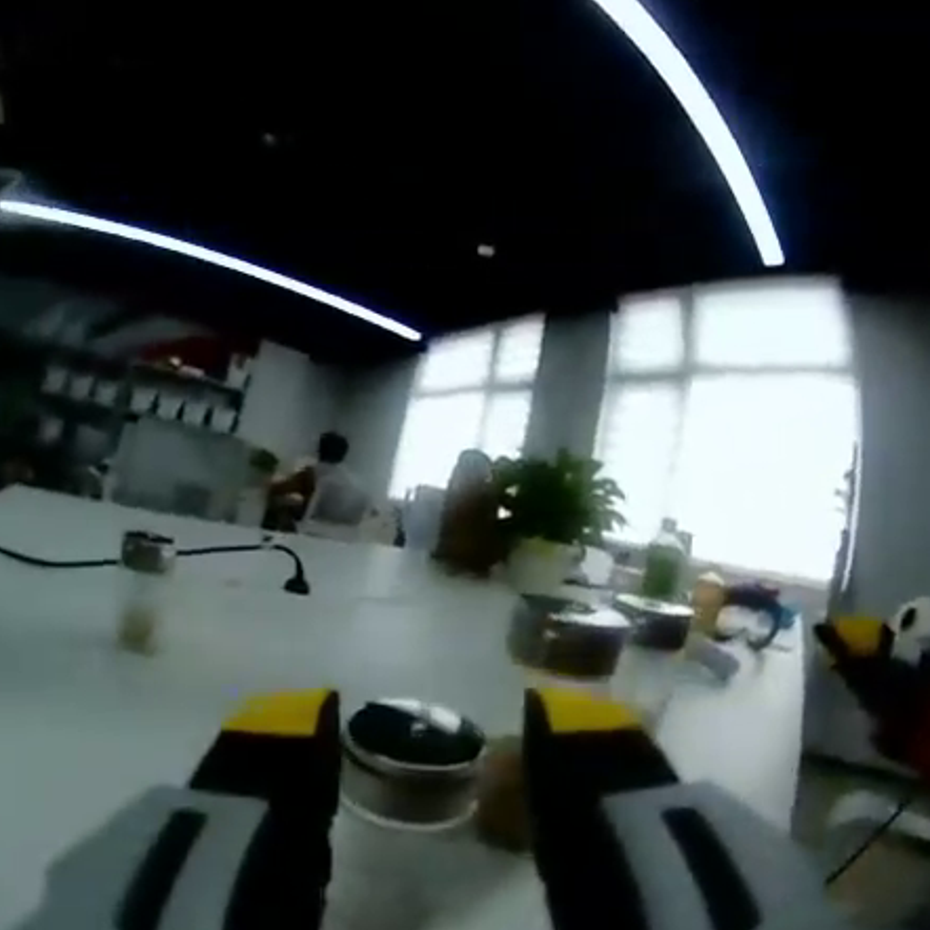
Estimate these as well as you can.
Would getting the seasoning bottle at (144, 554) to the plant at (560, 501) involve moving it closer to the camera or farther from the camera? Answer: farther
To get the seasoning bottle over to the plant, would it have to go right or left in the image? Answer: right
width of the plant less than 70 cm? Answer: Yep
